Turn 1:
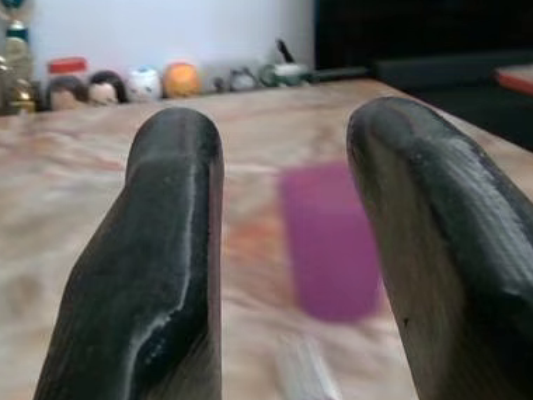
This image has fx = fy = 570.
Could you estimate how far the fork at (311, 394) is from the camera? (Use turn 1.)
It's 0.282 metres away.
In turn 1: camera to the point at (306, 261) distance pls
The depth is 0.319 metres.
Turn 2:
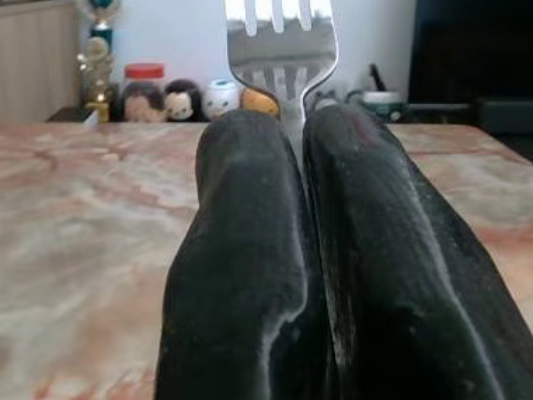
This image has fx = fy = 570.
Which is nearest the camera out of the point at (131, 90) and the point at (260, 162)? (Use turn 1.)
The point at (260, 162) is nearer the lens.
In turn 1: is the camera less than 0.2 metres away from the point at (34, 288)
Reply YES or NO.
NO
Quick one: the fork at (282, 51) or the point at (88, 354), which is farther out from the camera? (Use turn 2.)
I think the point at (88, 354).
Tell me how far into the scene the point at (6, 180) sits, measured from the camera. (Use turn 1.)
It's about 0.584 metres away.
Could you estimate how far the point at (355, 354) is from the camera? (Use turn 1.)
The camera is 0.309 metres from the point at (355, 354).
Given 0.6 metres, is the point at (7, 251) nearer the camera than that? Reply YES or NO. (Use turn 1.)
YES
